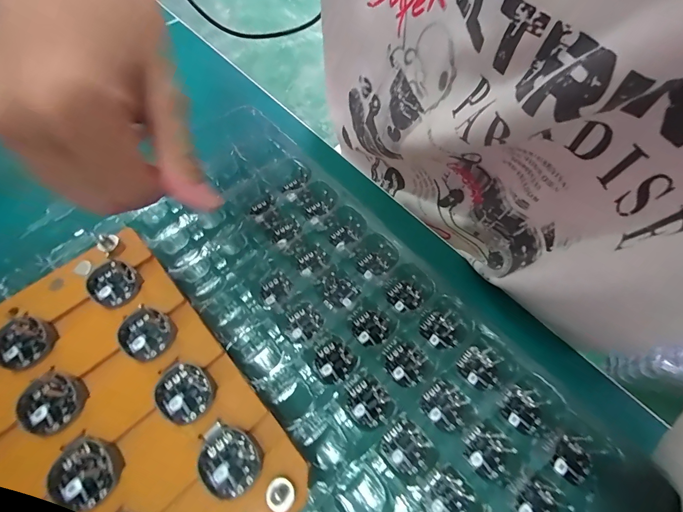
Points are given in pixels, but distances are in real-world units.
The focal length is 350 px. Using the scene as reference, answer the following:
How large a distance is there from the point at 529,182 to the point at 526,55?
7.0 centimetres

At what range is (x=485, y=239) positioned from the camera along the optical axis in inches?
9.69

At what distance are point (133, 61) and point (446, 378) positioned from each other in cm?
22.7

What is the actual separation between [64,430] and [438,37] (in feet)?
0.935

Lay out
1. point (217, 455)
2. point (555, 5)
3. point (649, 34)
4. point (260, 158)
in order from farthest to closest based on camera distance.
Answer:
point (260, 158)
point (217, 455)
point (555, 5)
point (649, 34)

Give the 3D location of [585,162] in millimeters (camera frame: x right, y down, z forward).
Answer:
(113, -44, 158)

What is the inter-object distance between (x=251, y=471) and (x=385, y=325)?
0.114 m

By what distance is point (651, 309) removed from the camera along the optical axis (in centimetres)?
12.9

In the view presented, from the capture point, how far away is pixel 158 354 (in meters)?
0.190

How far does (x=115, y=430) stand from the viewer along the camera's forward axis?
0.175m

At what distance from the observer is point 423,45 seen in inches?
8.19

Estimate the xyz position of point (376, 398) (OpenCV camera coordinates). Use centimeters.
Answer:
(2.2, 8.8, 21.6)

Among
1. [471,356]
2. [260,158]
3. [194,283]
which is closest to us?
[471,356]

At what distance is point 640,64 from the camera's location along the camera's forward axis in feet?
0.382

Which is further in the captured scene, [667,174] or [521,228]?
[521,228]

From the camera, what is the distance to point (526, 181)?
198mm

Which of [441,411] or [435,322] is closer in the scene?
[441,411]

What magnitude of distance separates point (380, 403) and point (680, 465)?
14.0 centimetres

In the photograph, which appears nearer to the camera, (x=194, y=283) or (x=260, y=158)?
(x=194, y=283)

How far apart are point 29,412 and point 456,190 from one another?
0.943 feet

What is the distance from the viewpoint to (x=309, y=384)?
8.67 inches

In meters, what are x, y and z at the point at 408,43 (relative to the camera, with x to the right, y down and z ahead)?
(0.043, -0.136, 0.218)

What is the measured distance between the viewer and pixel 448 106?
20.3 centimetres
